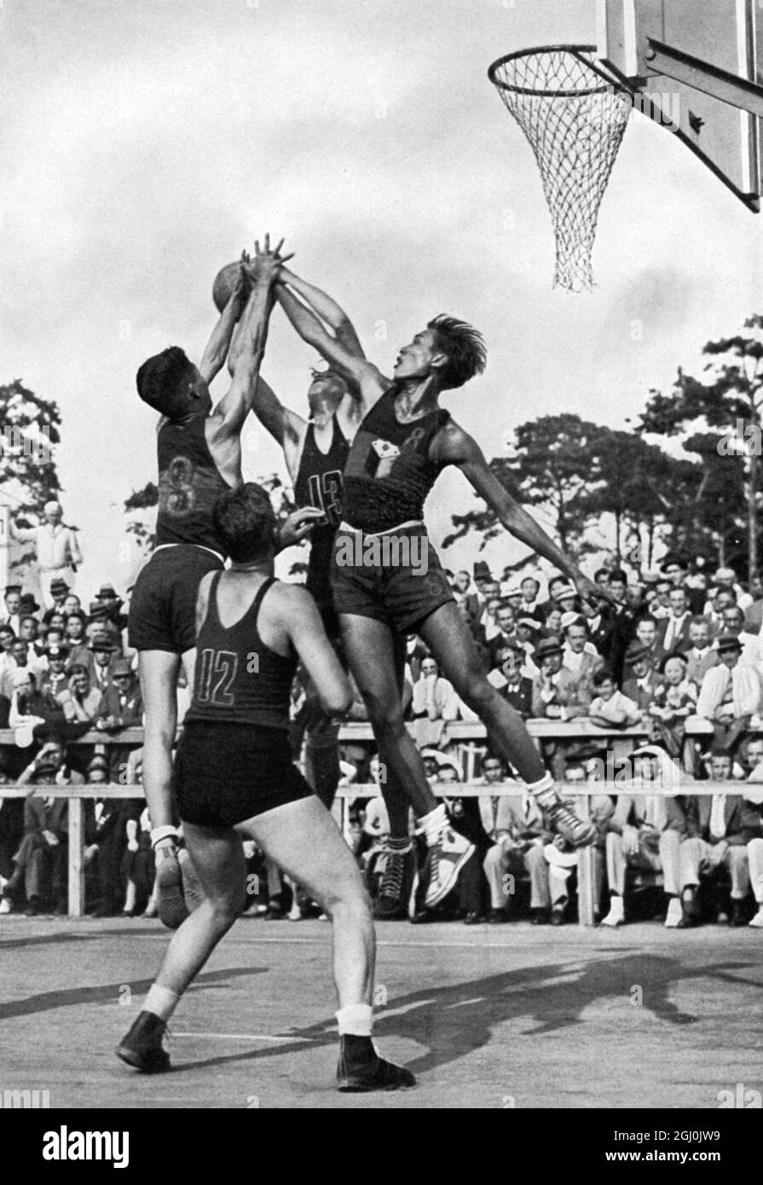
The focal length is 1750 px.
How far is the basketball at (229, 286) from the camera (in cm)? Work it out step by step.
Edge pixels: (222, 267), (222, 312)
Real span ≈ 17.5 cm
Apparent span = 312 - 267 = 45 px
Depth = focal length * real span / apparent span = 1750 * 17.5 / 45 = 680.6 cm
